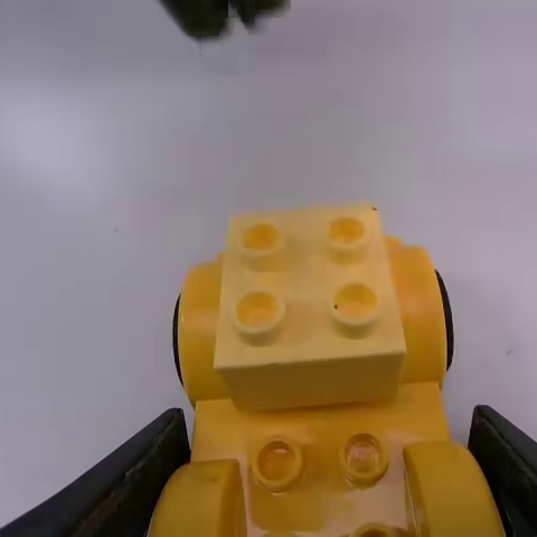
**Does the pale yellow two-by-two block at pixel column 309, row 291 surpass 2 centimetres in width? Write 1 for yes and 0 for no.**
1

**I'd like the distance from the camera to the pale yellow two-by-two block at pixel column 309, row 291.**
8.3 centimetres

